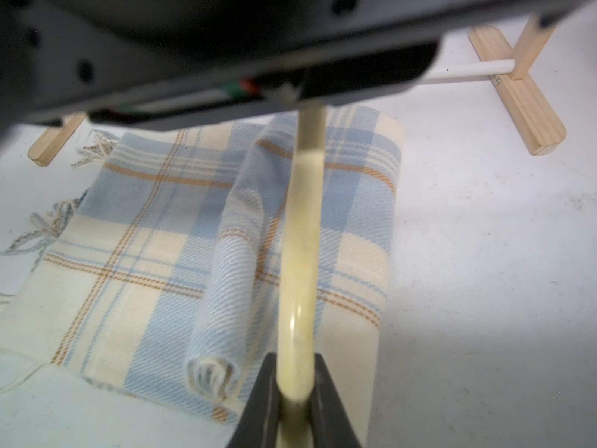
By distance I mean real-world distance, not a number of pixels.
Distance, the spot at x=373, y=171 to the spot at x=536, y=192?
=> 14.8 centimeters
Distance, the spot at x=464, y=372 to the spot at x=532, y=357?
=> 4.4 centimeters
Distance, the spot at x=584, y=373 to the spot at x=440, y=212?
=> 12.5 centimeters
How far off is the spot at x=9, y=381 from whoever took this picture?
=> 18.2 centimeters
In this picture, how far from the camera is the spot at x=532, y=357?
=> 16.7 centimeters
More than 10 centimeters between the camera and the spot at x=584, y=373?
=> yes
